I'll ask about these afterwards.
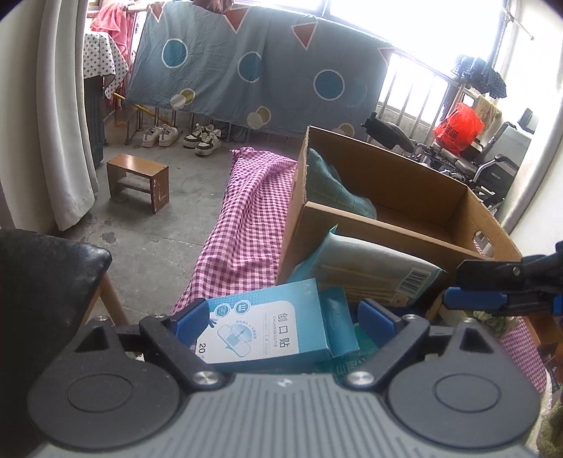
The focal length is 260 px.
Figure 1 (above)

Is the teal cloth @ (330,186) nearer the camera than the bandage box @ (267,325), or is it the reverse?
bandage box
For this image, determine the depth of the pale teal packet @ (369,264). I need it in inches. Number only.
8.5
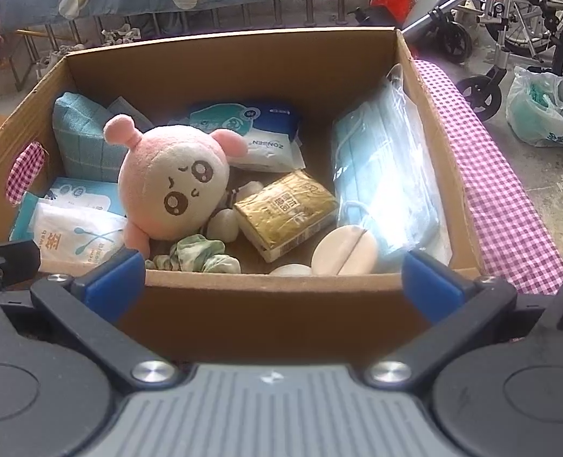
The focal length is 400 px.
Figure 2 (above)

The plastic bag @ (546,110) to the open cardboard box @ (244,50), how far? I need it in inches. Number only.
40.5
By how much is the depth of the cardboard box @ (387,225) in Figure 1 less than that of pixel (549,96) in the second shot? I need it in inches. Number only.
30.0
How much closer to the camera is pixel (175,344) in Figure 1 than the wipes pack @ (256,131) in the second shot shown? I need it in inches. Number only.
12.2
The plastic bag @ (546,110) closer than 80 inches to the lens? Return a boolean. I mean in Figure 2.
true
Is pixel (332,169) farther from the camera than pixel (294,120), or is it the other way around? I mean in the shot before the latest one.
pixel (294,120)
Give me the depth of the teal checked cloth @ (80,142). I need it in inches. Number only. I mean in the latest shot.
14.8
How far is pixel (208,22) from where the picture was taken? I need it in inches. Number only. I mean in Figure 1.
47.7
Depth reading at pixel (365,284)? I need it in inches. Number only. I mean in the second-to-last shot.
9.1
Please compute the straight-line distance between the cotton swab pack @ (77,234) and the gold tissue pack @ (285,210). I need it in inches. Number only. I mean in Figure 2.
7.2
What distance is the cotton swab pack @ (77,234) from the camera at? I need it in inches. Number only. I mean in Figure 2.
12.8
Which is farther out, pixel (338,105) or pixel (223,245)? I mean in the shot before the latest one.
pixel (338,105)
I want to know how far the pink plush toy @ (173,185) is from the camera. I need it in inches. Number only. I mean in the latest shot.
12.1
